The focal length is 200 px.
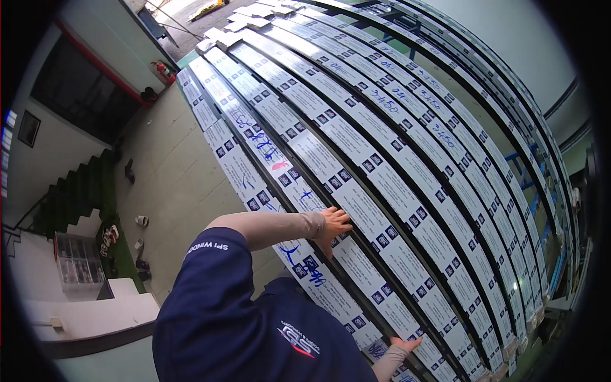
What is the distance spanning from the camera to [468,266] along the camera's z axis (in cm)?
49.9

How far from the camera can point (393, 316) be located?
1.662 ft

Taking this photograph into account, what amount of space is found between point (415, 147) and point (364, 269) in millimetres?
480

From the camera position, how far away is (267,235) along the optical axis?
376mm

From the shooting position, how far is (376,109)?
68.6 cm

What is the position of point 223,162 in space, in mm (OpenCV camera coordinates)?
(-273, -109, 663)

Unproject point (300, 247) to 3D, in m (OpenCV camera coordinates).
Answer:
(0.003, 0.160, 0.558)

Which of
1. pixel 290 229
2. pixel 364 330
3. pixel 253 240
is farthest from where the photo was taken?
pixel 364 330

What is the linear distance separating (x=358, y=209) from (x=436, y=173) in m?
0.34

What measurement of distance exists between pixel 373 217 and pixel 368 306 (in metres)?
0.29

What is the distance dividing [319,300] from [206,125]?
0.83 metres

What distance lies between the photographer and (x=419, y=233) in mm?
563

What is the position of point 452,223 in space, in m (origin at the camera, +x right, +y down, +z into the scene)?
(0.560, 0.113, 0.549)

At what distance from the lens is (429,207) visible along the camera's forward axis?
0.58 m

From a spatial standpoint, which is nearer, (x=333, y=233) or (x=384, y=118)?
(x=333, y=233)

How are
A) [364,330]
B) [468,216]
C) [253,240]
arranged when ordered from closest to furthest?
[253,240]
[364,330]
[468,216]

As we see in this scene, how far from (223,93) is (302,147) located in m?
0.53

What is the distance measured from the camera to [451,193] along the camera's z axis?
572mm

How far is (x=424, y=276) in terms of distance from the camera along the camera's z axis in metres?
0.53

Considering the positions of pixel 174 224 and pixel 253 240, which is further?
pixel 174 224

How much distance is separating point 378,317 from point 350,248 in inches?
10.40

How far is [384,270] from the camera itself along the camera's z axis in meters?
0.56

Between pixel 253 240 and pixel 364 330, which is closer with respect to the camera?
pixel 253 240
